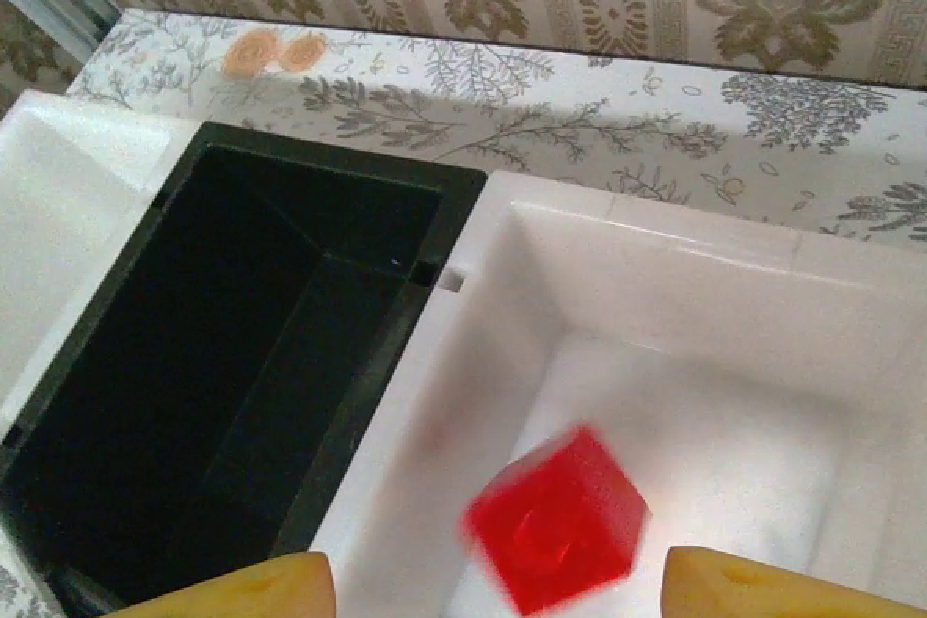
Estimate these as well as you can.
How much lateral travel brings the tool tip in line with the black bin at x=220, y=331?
left 10.2cm
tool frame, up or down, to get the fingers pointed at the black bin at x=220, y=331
down
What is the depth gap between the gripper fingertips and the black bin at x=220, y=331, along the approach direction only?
14.1cm
